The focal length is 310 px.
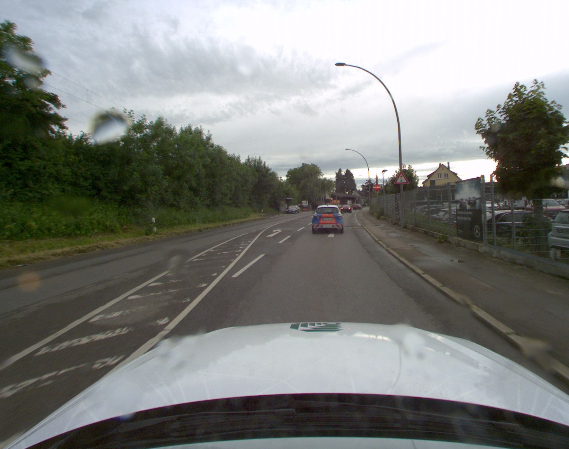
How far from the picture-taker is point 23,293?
6.25m

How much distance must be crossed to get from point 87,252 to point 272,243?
6.56 metres

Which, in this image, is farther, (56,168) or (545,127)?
(56,168)

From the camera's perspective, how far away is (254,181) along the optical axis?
4632cm

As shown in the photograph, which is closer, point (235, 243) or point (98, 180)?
point (235, 243)

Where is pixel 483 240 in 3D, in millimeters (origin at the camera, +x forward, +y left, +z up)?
(8117, -5483, -440)

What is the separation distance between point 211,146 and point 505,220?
97.2 ft

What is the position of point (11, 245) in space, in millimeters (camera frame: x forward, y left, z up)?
(11091, 8896, -643)

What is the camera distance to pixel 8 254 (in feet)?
34.2

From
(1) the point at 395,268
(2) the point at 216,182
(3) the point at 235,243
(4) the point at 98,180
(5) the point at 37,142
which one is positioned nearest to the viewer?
(1) the point at 395,268

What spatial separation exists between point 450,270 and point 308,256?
4.08 m

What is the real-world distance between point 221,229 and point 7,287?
1518 centimetres

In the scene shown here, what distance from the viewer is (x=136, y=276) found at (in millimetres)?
7341

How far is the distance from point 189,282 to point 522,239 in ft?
30.2

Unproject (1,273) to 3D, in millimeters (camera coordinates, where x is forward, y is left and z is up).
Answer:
(8307, 6854, -1147)

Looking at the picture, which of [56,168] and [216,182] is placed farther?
[216,182]

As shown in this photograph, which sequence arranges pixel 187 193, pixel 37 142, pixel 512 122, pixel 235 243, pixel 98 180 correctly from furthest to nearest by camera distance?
pixel 187 193 > pixel 98 180 > pixel 37 142 > pixel 235 243 > pixel 512 122

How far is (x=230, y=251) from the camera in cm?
1065

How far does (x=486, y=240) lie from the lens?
804 centimetres

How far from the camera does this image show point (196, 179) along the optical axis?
1101 inches

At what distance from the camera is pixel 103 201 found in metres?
17.3

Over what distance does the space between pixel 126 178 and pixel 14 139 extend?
5.19 metres

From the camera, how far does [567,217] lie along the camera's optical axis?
25.4ft
